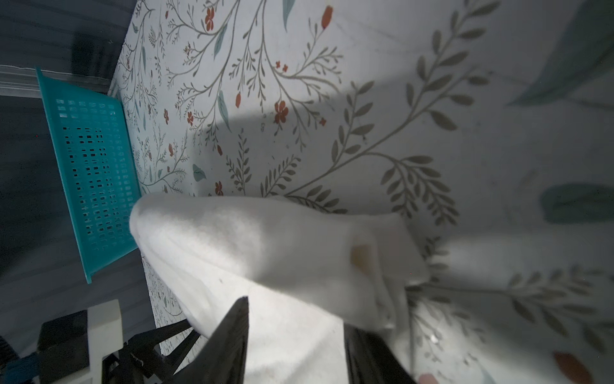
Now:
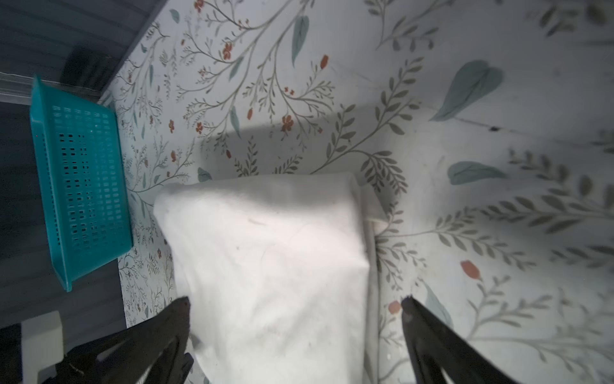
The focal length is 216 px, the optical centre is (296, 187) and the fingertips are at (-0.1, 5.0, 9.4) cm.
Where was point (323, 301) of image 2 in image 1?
[327, 354]
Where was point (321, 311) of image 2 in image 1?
[325, 365]
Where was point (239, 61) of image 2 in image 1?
[223, 30]
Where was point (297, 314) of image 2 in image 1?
[298, 361]
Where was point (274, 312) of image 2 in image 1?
[273, 354]
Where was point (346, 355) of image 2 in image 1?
out of view
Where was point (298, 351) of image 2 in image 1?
out of view
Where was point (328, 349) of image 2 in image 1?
out of view
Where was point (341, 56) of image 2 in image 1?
[353, 4]
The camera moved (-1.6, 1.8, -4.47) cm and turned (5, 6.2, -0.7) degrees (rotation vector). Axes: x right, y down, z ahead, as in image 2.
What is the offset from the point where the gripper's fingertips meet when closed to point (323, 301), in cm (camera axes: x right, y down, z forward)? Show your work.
Match in image 1: (327, 354)
Lens distortion: small
With the camera's turn undone = (327, 354) rotated by (-5, -6.2, 0.7) degrees = (303, 385)
Shift in y = 385 - 301 = 84 px
Pixels from centre = 385 - 187 = 198 px
Depth = (focal length × move down - pixels from centre × move ahead) / shift = (216 × 1.8 - 198 × (-4.47)) / 84 = (388.8 - (-885.06)) / 84 = 1273.86 / 84 = 15.2 cm
Right of the camera ≈ 1.9 cm
Down from the camera ≈ 7.5 cm
From the fingertips = (right, down, depth) - fingertips = (1.9, 7.5, 15.2) - (-0.1, 5.0, 9.4) = (2.0, 2.5, 5.8) cm
Would closing now pinch that exact spot? no
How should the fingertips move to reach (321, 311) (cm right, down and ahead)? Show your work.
Match in image 1: (325, 365)
Lens distortion: small
With the camera's turn undone = (325, 365) rotated by (-5, -6.2, 0.7) degrees = (300, 398)
Shift in y = 398 - 311 = 87 px
Pixels from centre = 398 - 187 = 211 px
Depth = (focal length × move down - pixels from centre × move ahead) / shift = (216 × 1.8 - 211 × (-4.47)) / 87 = (388.8 - (-943.17)) / 87 = 1331.97 / 87 = 15.3 cm
Right of the camera ≈ 1.8 cm
Down from the camera ≈ 8.3 cm
From the fingertips = (right, down, depth) - fingertips = (1.8, 8.3, 15.3) - (-0.1, 5.0, 9.4) = (1.9, 3.3, 5.9) cm
Would closing now pinch that exact spot? no
